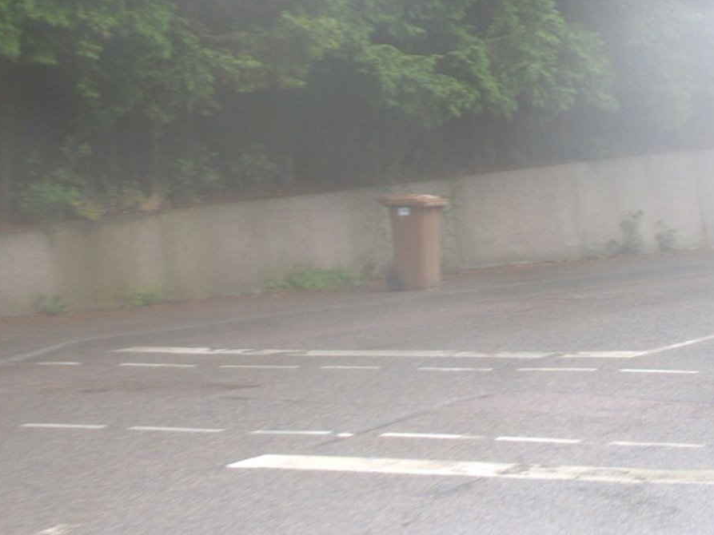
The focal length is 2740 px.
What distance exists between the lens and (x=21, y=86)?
78.6 feet

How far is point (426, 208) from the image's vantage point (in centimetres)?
2674

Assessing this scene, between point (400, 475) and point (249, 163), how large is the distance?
1477cm

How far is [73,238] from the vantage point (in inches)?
951

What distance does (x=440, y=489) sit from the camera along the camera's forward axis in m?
12.2

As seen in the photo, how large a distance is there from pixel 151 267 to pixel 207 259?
108 cm

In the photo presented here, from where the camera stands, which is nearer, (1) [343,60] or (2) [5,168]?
(2) [5,168]

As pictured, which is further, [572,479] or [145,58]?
[145,58]

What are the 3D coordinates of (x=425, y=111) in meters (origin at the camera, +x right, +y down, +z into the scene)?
(0.68, -1.55, 27.37)

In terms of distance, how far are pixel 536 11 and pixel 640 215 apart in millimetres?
4416

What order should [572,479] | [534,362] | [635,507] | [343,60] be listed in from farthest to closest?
1. [343,60]
2. [534,362]
3. [572,479]
4. [635,507]

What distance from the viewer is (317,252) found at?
2785 cm

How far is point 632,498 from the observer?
11.8 metres

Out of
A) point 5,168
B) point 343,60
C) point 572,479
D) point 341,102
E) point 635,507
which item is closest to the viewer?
point 635,507

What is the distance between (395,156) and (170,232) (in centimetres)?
509

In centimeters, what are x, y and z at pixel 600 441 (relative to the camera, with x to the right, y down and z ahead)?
(129, 92, 1456)

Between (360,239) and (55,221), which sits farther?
(360,239)

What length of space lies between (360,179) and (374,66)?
8.62 ft

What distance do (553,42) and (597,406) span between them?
13292 millimetres

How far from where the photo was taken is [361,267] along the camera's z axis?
93.1 feet

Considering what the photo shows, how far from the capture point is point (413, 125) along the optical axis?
29973 millimetres

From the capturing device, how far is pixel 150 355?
20768mm

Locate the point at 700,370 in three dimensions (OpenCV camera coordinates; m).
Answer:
(2.30, 0.68, 18.27)
